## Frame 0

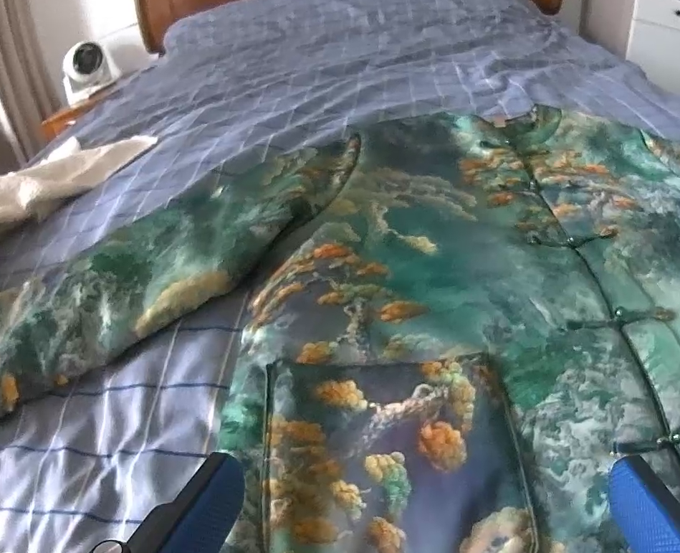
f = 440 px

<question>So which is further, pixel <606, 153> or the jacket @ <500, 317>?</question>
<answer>Pixel <606, 153> is deeper.</answer>
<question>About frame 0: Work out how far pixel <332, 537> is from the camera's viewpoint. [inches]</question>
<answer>Looks like 7.2 inches.</answer>
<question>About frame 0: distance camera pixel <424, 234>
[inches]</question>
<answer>Its depth is about 13.9 inches.</answer>
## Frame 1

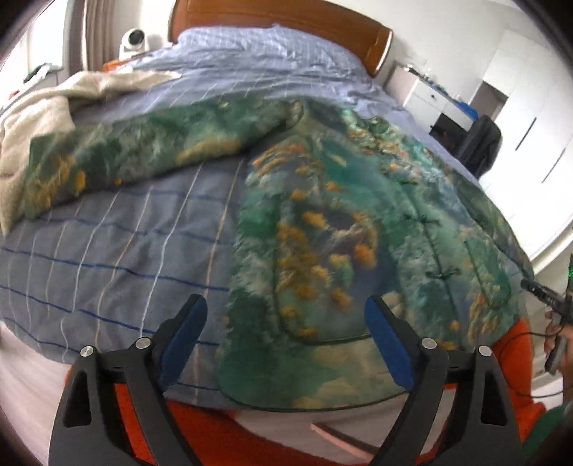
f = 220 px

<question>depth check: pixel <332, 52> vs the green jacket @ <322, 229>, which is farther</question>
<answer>Pixel <332, 52>, by depth.</answer>
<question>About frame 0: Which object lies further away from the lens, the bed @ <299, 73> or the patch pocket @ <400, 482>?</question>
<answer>The bed is further away.</answer>
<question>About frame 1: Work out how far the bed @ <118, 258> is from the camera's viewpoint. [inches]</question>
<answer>The depth is 6.5 inches.</answer>
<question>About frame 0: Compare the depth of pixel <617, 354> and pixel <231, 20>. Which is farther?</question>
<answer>It would be pixel <231, 20>.</answer>
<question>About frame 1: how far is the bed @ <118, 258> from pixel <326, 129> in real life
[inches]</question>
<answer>I get 15.5 inches.</answer>
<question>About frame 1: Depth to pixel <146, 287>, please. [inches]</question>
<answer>Around 6.4 inches.</answer>
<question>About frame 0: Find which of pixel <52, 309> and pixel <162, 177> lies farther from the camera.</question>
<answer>Pixel <162, 177> is further away.</answer>
